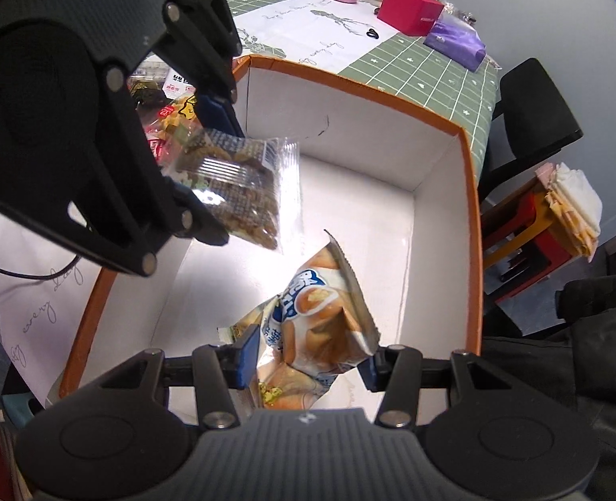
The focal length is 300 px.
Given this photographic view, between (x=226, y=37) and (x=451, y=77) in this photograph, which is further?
(x=451, y=77)

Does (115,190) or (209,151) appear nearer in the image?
(115,190)

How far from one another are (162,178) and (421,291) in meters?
0.22

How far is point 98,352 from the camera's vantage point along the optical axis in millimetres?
130

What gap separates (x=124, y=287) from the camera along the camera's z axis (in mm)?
151

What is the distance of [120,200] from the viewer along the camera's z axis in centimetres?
7.3

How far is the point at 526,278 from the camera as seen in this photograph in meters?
0.89

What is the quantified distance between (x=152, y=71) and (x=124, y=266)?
394 mm

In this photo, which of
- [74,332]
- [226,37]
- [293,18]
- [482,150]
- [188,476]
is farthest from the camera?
[293,18]

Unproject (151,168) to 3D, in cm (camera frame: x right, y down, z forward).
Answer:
(-5.0, -2.7, 8.5)

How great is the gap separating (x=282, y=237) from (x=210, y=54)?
0.306 feet

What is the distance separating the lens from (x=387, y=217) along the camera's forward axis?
1.026 ft

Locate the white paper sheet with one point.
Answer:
(28,307)

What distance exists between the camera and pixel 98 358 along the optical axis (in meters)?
0.13

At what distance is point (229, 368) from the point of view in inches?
3.53

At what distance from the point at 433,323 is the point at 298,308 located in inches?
5.10

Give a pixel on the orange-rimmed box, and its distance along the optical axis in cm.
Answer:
[468,231], 19.3 cm

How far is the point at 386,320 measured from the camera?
262mm

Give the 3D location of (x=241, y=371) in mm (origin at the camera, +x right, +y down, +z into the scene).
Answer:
(-22, 39, 91)
